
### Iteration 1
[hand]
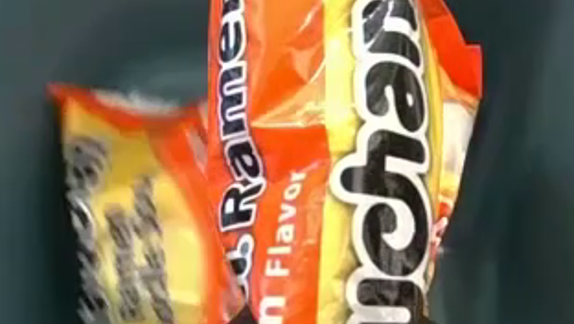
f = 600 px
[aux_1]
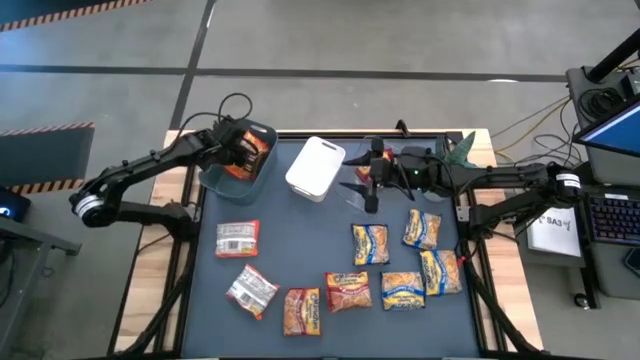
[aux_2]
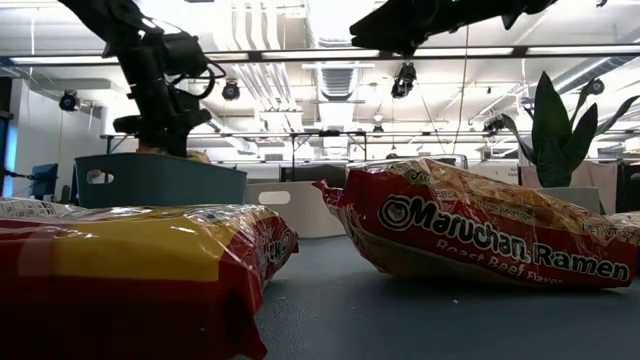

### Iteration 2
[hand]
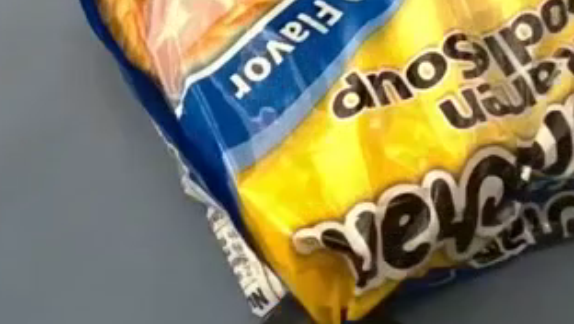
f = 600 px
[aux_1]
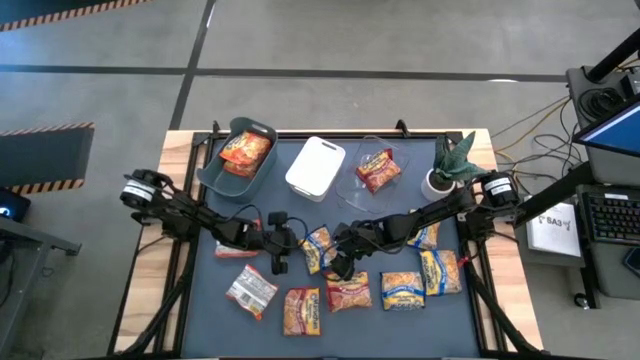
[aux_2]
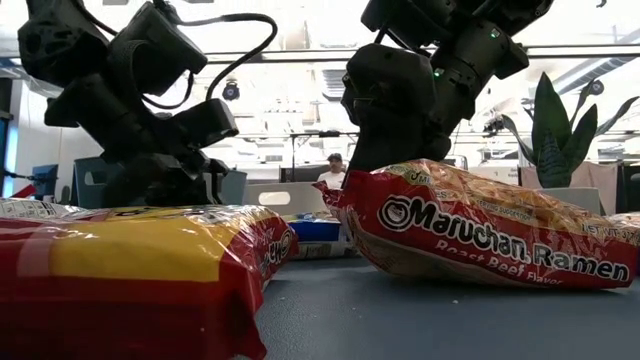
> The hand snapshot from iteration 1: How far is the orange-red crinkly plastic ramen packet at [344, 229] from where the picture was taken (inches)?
Maybe 3.2 inches.
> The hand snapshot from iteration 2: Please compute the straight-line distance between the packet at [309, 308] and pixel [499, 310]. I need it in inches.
They're about 1.5 inches apart.
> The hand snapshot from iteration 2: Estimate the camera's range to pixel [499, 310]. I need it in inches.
About 4.2 inches.
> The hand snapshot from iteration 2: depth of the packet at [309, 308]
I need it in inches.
Close to 3.5 inches.
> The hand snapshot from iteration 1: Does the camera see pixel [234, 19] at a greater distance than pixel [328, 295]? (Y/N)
Y
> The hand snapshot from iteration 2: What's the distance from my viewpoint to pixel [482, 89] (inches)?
3.8 inches from the camera.
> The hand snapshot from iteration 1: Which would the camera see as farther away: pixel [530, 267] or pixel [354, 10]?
Pixel [530, 267], I'd say.
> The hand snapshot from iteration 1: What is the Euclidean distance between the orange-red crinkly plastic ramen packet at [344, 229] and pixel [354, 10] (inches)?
It comes to 1.3 inches.
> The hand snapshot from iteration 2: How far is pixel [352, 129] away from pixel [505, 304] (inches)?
I get 1.7 inches.
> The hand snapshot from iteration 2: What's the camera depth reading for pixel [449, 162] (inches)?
That's 3.6 inches.
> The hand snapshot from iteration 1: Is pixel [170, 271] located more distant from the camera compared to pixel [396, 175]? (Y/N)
Y
